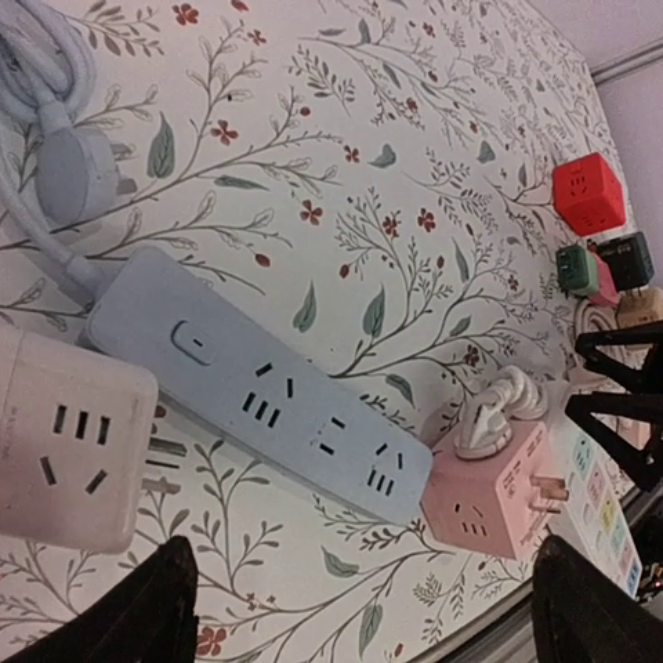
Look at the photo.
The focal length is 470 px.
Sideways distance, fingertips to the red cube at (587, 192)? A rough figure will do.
right: 22 centimeters
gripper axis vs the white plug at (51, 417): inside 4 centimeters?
no
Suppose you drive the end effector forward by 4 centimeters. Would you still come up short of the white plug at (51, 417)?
no
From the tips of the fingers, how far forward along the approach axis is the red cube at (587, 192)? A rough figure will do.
38 centimeters
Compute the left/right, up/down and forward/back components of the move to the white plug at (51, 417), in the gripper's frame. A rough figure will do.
left: 8 centimeters / up: 2 centimeters / forward: 2 centimeters
